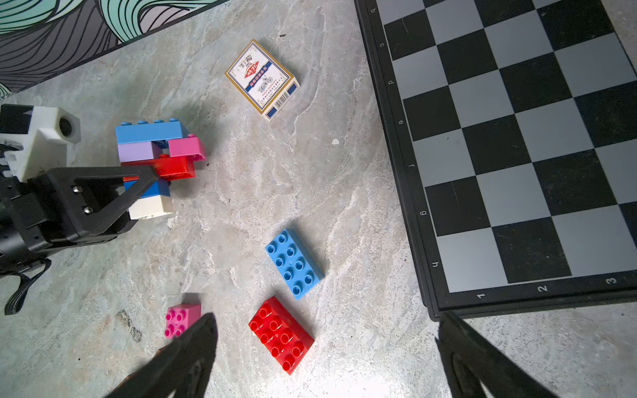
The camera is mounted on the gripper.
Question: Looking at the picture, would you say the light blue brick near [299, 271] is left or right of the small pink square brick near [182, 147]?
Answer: Right

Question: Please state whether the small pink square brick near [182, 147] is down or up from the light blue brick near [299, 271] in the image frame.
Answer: Up

